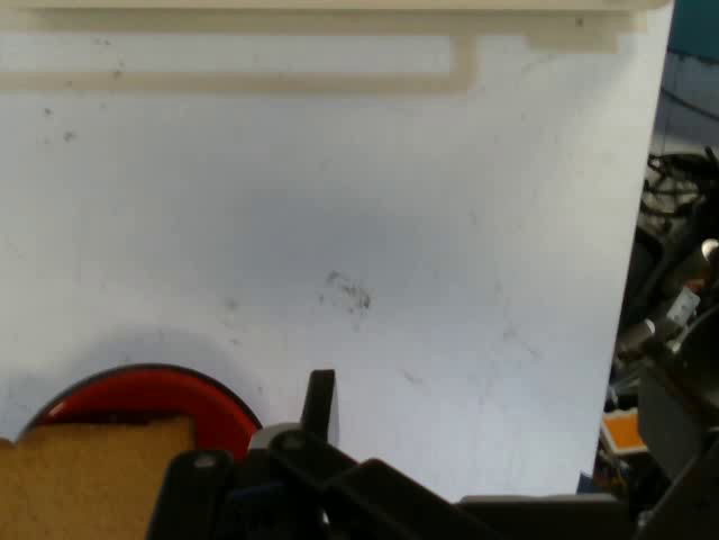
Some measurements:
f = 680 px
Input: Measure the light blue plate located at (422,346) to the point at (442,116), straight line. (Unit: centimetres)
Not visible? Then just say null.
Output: null
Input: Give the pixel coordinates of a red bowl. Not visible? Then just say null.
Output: (152,394)
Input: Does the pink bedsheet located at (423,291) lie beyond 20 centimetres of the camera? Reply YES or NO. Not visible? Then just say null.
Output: null
